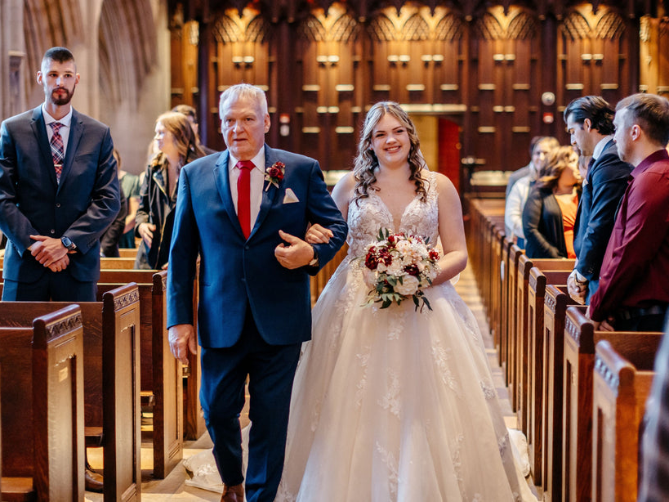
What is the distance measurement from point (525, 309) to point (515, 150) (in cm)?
1286

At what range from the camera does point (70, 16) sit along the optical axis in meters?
13.5

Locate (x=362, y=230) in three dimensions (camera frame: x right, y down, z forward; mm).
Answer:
(127, -91, 3869)

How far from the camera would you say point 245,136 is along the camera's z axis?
10.6ft

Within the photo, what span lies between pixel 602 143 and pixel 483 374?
4.22 ft

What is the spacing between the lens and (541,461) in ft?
13.9

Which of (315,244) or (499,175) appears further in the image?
(499,175)

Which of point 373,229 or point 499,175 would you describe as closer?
point 373,229

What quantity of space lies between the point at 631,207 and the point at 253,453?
176cm

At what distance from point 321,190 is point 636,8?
50.7 feet

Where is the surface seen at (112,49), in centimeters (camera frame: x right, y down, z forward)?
(-437, -396, 1656)

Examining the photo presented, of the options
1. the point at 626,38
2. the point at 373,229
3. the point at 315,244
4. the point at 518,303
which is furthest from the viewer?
the point at 626,38

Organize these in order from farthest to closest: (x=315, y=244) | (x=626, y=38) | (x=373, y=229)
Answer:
1. (x=626, y=38)
2. (x=373, y=229)
3. (x=315, y=244)

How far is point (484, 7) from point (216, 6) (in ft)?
17.9

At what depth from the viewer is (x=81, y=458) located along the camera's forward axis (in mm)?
3268

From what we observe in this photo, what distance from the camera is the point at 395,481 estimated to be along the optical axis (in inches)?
133

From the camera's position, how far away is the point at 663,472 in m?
1.15

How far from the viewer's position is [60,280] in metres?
3.92

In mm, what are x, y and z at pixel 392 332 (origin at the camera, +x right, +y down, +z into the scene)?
(251, 352, 3673)

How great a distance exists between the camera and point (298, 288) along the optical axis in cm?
330

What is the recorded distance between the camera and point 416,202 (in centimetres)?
385

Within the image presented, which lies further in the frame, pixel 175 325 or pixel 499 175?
pixel 499 175

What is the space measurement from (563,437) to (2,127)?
9.37 ft
